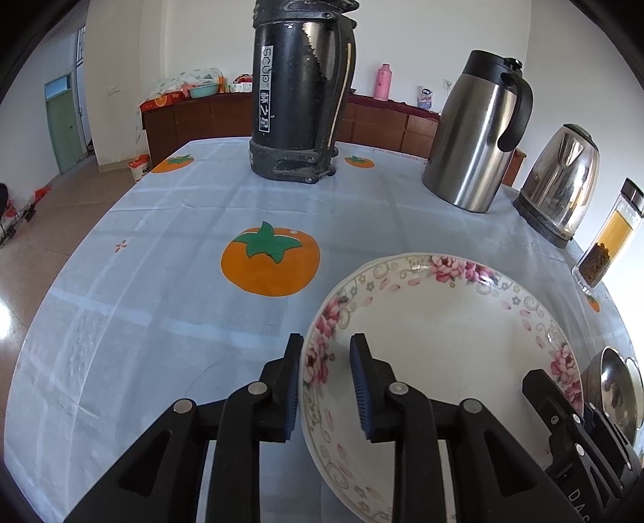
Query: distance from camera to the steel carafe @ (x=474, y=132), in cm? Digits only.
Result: 25.6
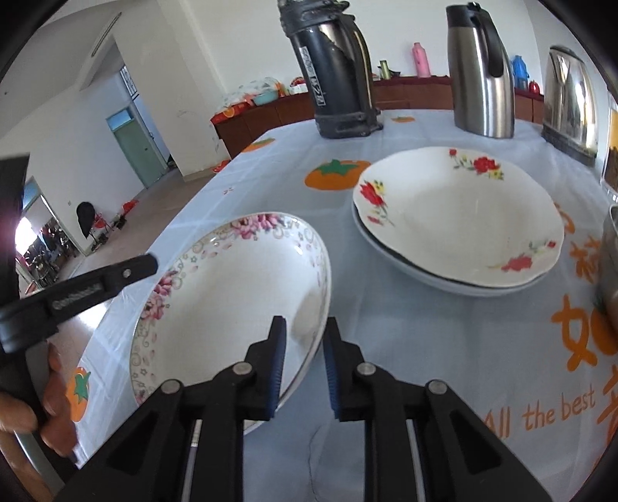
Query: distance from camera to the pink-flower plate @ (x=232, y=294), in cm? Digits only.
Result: 18.3
